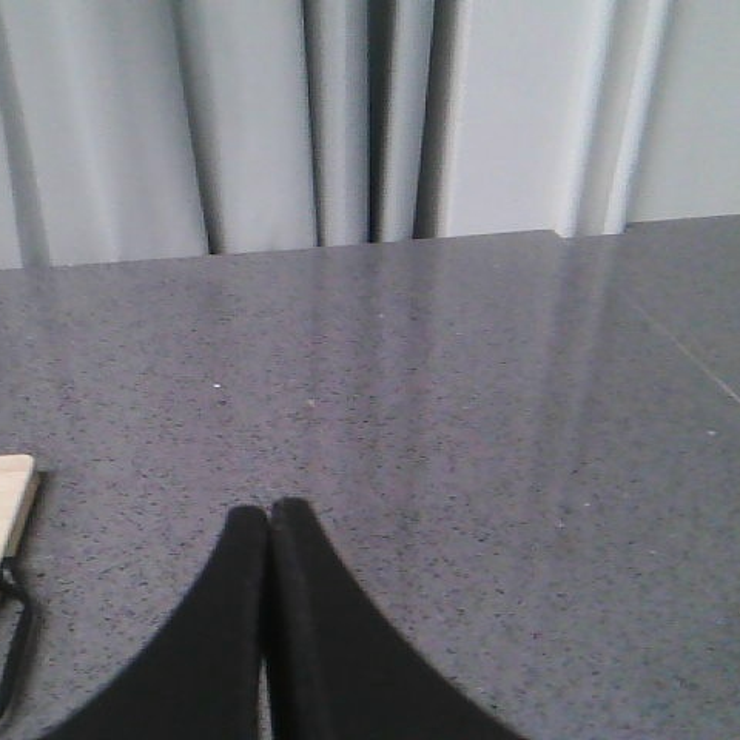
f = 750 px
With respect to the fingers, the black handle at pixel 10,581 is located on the left.
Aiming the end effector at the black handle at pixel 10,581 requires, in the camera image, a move down.
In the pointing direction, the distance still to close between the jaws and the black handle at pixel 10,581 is 21.9 cm.
